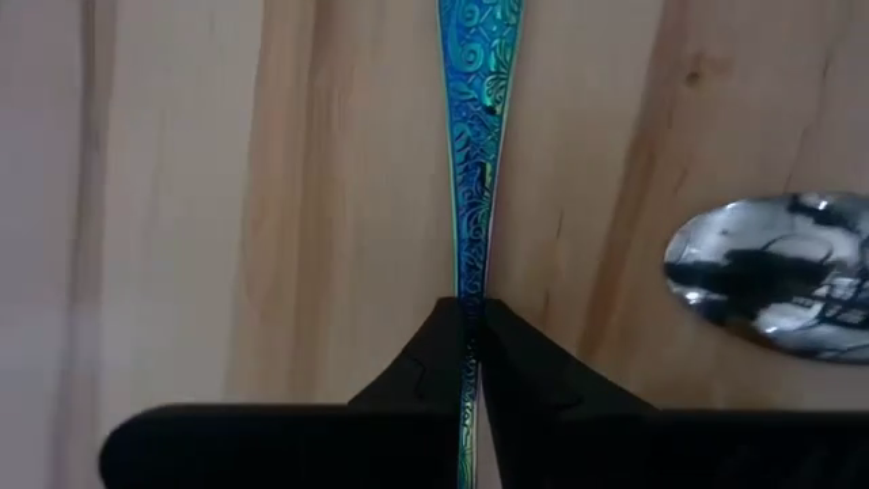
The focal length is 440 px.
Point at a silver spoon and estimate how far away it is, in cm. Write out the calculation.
Location: (767, 257)
Edge pixels: (766, 198), (766, 345)
Size in pixels = 345 - 198 = 147 px
Physical size ≈ 3.2 cm
Distance from the camera = focal length * physical size / size in pixels = 440 * 3.2 / 147 = 9.6 cm
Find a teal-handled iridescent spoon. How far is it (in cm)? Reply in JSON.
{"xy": [481, 22], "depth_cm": 9.5}
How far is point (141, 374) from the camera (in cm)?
13.0
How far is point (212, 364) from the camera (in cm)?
12.5
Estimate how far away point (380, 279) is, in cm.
11.3
